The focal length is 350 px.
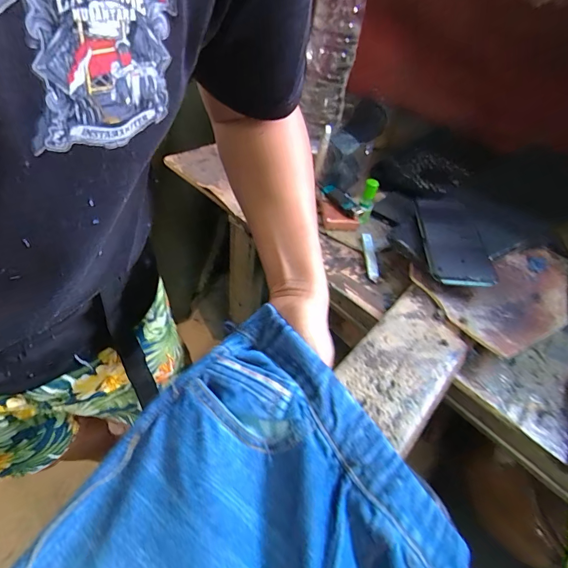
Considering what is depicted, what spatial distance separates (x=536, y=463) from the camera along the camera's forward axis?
0.402 m

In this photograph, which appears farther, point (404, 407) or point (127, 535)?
point (404, 407)

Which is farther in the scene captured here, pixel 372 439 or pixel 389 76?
pixel 389 76

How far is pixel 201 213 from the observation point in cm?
139.1

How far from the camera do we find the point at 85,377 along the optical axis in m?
0.449

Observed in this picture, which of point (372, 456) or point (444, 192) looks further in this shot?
point (444, 192)

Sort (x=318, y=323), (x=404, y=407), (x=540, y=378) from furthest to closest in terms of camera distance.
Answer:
(x=540, y=378) → (x=404, y=407) → (x=318, y=323)

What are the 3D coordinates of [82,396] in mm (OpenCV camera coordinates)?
(-272, 151, 467)

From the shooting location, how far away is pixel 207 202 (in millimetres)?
1366

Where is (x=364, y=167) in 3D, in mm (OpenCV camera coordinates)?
(139, -201, 602)

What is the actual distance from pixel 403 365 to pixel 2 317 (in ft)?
1.176

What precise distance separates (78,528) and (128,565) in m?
0.047

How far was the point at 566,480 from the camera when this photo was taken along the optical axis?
0.380m

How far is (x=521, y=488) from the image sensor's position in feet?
2.546

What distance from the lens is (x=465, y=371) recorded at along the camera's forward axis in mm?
400

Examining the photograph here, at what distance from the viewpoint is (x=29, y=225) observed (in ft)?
0.640

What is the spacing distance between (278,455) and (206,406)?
6.2 centimetres

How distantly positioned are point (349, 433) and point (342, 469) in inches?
0.94

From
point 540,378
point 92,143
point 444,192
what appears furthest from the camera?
point 444,192

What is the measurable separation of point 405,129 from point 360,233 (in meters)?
0.368

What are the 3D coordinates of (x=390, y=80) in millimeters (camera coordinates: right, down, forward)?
(319, -612, 1051)

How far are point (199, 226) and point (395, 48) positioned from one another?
90.1cm

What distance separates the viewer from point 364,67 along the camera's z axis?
3.731 ft
